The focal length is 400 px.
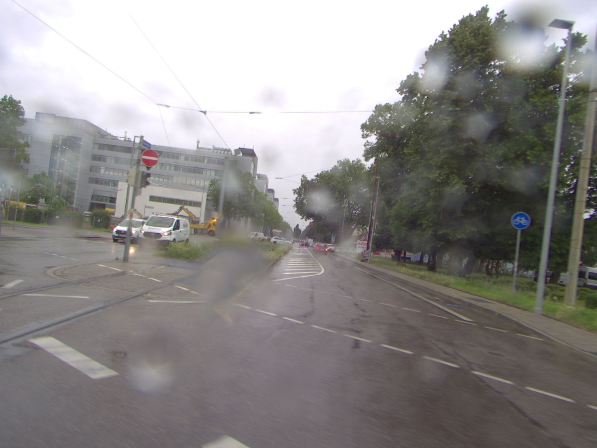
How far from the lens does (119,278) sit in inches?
381

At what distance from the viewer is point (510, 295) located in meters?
16.4

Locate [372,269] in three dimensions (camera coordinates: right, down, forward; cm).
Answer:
(594, 359, 3216)

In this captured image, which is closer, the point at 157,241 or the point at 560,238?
the point at 157,241

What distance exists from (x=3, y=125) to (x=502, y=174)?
51926 millimetres

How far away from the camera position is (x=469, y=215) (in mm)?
34298

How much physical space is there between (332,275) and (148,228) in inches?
430

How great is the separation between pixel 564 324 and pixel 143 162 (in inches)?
551

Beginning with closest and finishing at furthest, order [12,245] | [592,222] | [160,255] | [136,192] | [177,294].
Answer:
[177,294] → [136,192] → [12,245] → [160,255] → [592,222]

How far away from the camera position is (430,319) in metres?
9.98

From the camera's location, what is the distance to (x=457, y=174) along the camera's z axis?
3283cm

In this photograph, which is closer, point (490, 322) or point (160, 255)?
point (490, 322)

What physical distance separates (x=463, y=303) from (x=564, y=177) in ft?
60.5

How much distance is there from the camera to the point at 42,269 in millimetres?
9625

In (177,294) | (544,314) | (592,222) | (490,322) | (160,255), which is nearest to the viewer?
(177,294)

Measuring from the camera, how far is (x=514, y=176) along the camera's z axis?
35.4 meters

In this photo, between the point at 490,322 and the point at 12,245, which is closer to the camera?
the point at 490,322

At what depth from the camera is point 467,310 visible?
1280 cm

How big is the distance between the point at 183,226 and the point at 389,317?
18435mm

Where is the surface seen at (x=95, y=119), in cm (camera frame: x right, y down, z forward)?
(-673, -330, 1316)

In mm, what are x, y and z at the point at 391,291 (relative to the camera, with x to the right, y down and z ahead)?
(3638, 2528, 15554)

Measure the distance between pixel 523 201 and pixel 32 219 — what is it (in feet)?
152

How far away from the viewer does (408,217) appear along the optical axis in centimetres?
3885
